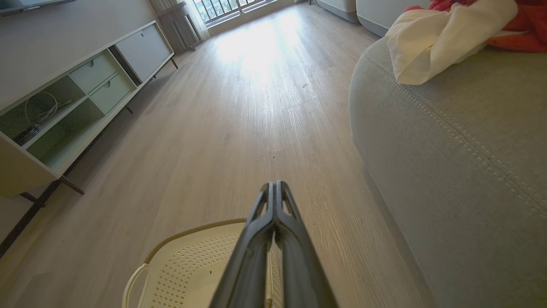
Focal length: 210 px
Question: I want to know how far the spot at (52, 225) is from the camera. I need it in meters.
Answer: Roughly 1.006 m.

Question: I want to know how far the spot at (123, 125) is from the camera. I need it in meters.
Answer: Roughly 1.691 m.

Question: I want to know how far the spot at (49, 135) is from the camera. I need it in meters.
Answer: Roughly 1.283 m.

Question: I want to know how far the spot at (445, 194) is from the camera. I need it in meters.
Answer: Roughly 0.234 m.

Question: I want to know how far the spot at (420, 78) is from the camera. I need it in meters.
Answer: Roughly 0.237 m.

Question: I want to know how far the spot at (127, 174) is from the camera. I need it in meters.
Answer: Roughly 1.096 m.

